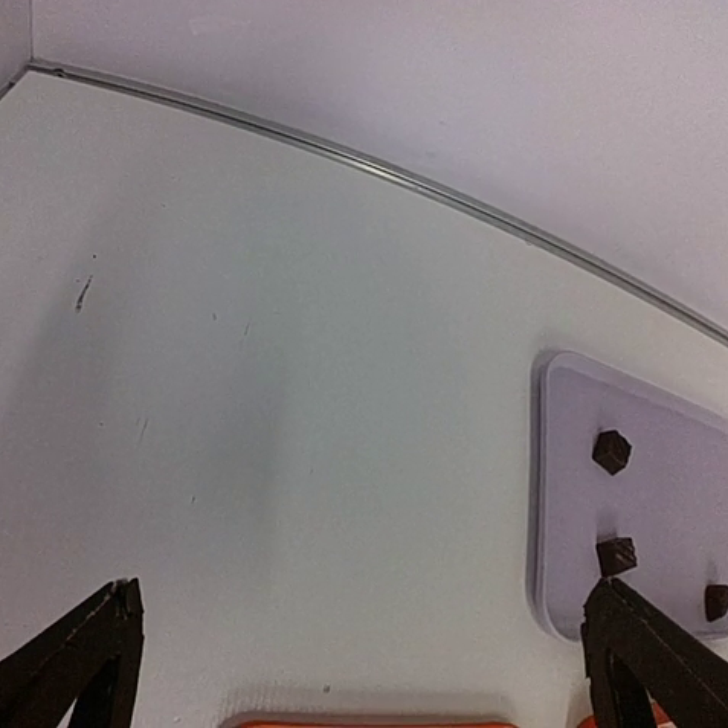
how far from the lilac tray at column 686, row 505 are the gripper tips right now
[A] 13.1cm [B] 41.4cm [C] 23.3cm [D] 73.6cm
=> [B] 41.4cm
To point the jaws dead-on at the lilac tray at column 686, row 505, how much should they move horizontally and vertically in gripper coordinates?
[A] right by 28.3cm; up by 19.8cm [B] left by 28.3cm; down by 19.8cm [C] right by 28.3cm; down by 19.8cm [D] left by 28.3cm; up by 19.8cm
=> [C] right by 28.3cm; down by 19.8cm
